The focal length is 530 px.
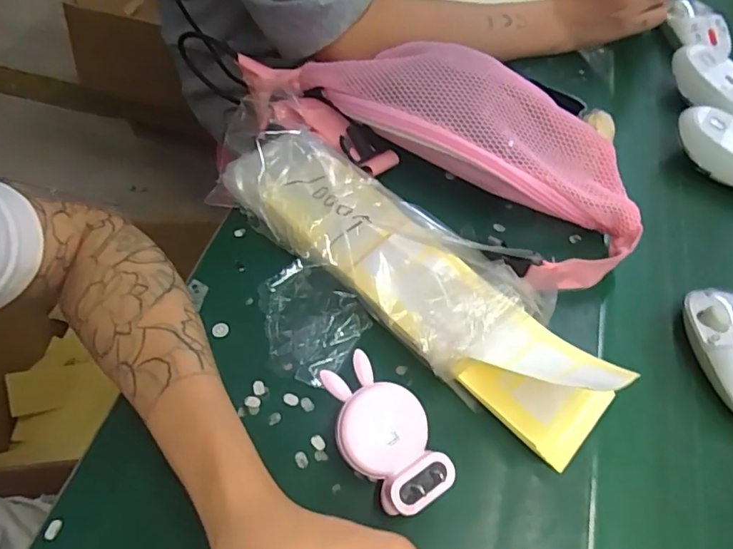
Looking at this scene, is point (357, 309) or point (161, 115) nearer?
point (357, 309)

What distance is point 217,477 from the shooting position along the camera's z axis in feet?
0.835

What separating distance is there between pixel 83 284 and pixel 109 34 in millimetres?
1053

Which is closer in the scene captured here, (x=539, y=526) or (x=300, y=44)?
(x=539, y=526)

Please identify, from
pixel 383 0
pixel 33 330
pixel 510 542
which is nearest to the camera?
pixel 510 542

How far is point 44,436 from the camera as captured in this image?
36.27 inches

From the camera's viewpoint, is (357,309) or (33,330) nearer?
(357,309)

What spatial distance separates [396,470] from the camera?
0.952ft

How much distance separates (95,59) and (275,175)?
3.662ft

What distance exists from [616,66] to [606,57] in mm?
15

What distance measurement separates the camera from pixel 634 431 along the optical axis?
32.7cm

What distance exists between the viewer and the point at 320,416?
0.336 metres

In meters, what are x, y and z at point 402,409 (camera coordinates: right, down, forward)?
(0.021, 0.078, 0.303)

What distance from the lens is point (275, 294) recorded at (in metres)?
0.331

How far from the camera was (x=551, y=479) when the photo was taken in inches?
12.26

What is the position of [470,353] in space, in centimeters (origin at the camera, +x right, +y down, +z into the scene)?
(6.3, 4.7, 31.2)

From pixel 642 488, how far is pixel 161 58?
1193 millimetres

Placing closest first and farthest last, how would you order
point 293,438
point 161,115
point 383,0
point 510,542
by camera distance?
1. point 510,542
2. point 293,438
3. point 383,0
4. point 161,115

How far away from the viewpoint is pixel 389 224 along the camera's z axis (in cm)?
38.3

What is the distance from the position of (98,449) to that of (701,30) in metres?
0.677

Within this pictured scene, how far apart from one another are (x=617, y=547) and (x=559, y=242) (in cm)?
22.2

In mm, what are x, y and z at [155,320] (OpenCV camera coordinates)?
(-120, 26, 313)

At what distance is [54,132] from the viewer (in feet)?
5.697
